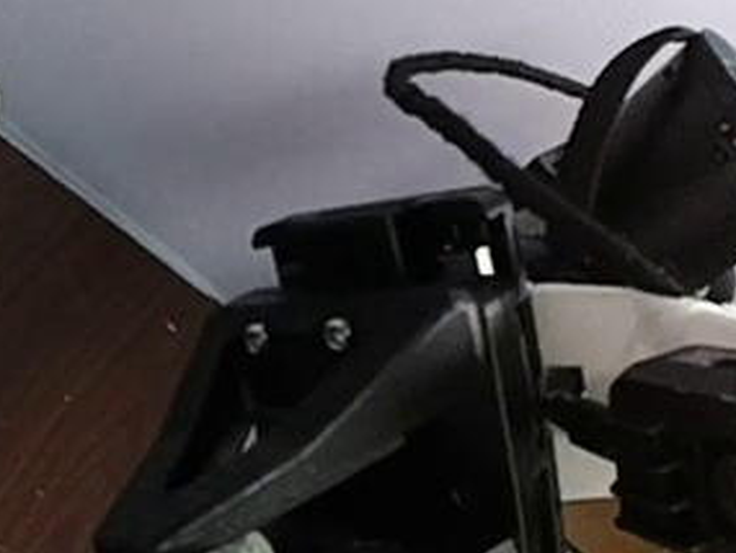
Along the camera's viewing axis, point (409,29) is 71.8 cm out.
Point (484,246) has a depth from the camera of 18.7 cm.
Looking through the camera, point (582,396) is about 18.6 cm away.
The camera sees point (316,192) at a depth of 80.3 cm.
